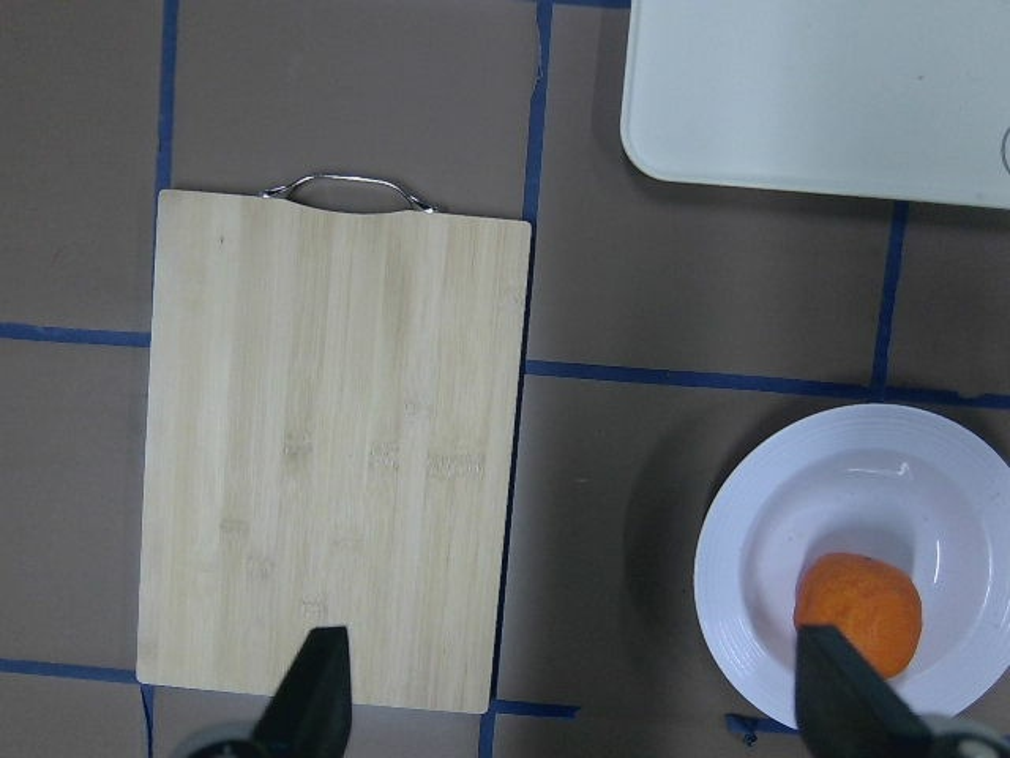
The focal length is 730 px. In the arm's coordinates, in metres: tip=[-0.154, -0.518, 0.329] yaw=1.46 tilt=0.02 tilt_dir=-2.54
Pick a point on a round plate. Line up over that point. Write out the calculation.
Round plate: at (895, 485)
Where the gripper would land: (535, 422)
Offset right in the picture: about 0.239 m
Offset up in the picture: about -0.043 m
Picture right, in the arm's axes = (cos(yaw), sin(yaw)) = (cos(1.46), sin(1.46)) = (0.111, 0.994)
Picture up, in the arm's axes = (-sin(yaw), cos(yaw)) = (-0.994, 0.111)
Move = offset right * picture right + offset up * picture up = 0.239 * (0.111, 0.994) + (-0.043) * (-0.994, 0.111) = (0.069, 0.233) m
Target = tip + move = (-0.154, -0.518) + (0.069, 0.233) = (-0.085, -0.285) m
Distance to move = sqrt(0.069^2 + 0.233^2) = 0.243 m
Lined up before the move (within 0.02 m)? 0.243 >= 0.02, so no
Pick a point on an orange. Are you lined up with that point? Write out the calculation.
Orange: at (854, 592)
Where the gripper would land: (535, 422)
Offset right in the picture: about 0.192 m
Offset up in the picture: about -0.097 m
Picture right, in the arm's axes = (cos(yaw), sin(yaw)) = (cos(1.46), sin(1.46)) = (0.111, 0.994)
Picture up, in the arm's axes = (-sin(yaw), cos(yaw)) = (-0.994, 0.111)
Move = offset right * picture right + offset up * picture up = 0.192 * (0.111, 0.994) + (-0.097) * (-0.994, 0.111) = (0.118, 0.180) m
Target = tip + move = (-0.154, -0.518) + (0.118, 0.180) = (-0.036, -0.338) m
Distance to move = sqrt(0.118^2 + 0.180^2) = 0.215 m
Lined up (within 0.02 m)? 0.215 >= 0.02, so no
